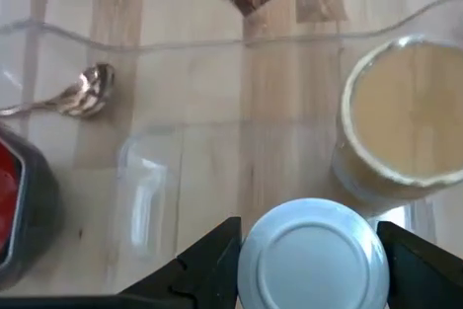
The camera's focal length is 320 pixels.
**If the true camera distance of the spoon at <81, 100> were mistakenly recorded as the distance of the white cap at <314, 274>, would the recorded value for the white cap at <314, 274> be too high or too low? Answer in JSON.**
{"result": "too high"}

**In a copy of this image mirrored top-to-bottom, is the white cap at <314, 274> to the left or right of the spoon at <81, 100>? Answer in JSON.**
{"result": "right"}

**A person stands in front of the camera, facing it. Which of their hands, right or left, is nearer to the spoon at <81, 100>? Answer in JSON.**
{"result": "right"}

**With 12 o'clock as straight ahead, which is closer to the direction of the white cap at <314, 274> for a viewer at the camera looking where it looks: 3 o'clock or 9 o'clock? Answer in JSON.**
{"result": "3 o'clock"}

